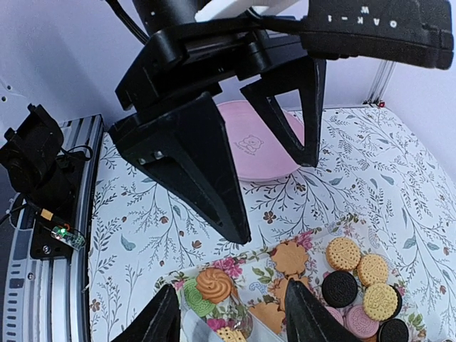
Which way do you tap the tan flower-shaped cookie at pixel (290, 256), right or left in this view, to open the gap between it and the swirl cookie at pixel (214, 285)?
Right.
Assuming the lens faces north, is the tan flower-shaped cookie at pixel (290, 256) east or west of the swirl cookie at pixel (214, 285)?
East.
